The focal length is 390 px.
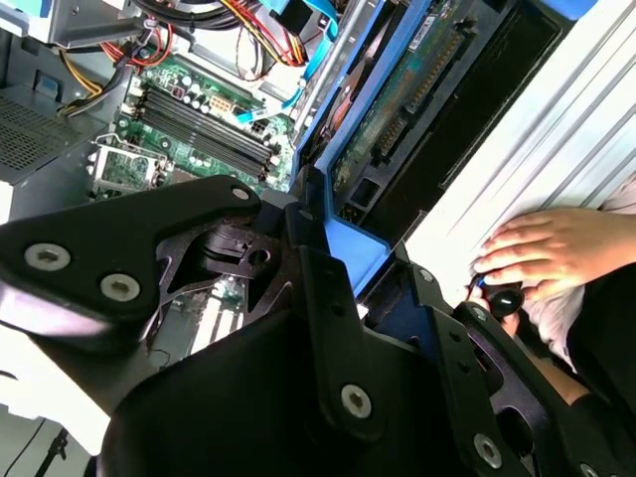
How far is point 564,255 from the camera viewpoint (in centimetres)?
42.4

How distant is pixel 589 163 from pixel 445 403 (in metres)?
0.46

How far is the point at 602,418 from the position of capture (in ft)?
2.08

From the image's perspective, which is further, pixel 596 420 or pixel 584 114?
pixel 596 420

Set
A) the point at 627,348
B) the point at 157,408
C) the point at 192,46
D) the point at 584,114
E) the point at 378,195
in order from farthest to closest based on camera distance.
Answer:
the point at 627,348
the point at 584,114
the point at 192,46
the point at 378,195
the point at 157,408

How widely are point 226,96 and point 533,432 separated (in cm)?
36.0

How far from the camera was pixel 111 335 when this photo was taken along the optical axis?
64 mm

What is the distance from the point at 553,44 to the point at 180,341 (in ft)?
1.36

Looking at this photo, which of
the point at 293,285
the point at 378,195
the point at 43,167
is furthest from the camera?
the point at 43,167

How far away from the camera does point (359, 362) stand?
7.4 cm

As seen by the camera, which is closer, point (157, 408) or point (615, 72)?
point (157, 408)

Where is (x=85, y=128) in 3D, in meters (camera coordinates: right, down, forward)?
(-0.221, -0.103, 0.372)

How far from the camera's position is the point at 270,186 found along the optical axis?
423mm

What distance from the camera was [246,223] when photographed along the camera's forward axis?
0.11 meters

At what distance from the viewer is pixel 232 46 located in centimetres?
36.3

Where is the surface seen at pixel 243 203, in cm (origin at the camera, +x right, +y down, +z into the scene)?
(-1.9, -0.9, 10.5)

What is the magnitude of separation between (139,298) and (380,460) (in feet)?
0.16

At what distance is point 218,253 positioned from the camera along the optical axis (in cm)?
10.6

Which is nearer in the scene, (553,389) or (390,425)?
(390,425)

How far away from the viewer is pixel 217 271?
10.7cm

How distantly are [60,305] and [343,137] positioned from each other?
0.383 ft

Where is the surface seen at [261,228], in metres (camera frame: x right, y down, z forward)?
(-0.015, -0.002, 0.111)
